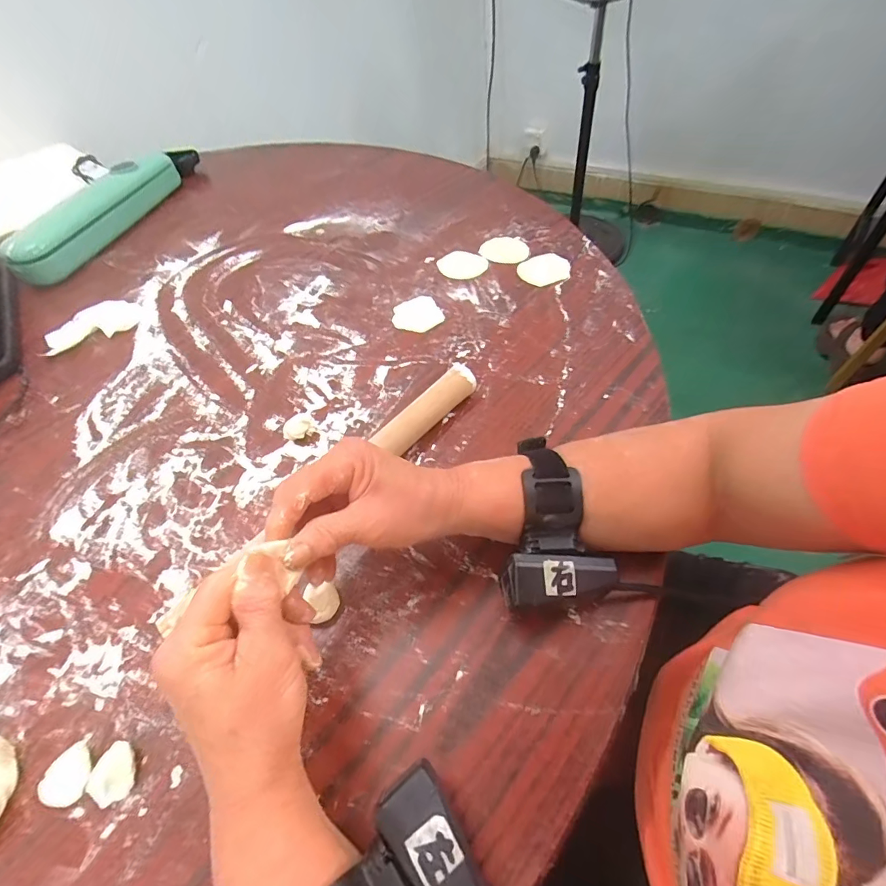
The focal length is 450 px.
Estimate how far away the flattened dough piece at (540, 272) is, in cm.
52.8
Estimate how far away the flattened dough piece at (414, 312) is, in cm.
48.7
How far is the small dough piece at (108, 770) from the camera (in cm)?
25.4
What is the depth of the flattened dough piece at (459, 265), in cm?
54.2
